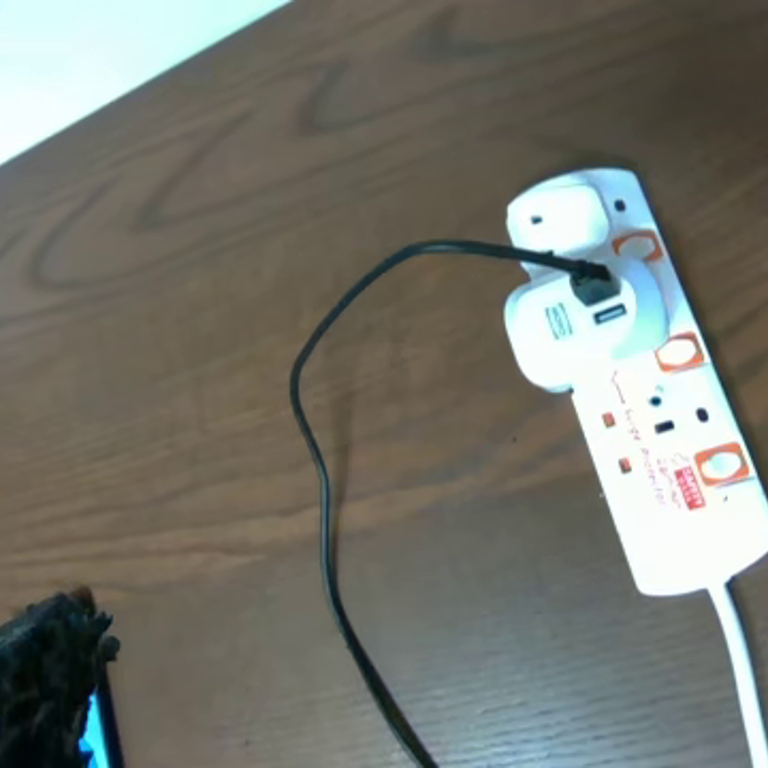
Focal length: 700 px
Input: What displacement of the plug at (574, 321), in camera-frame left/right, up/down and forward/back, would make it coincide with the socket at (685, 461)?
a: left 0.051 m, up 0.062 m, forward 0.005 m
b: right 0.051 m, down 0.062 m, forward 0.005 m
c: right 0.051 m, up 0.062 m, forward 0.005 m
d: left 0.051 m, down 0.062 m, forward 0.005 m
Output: b: right 0.051 m, down 0.062 m, forward 0.005 m
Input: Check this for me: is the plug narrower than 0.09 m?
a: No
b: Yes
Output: b: Yes
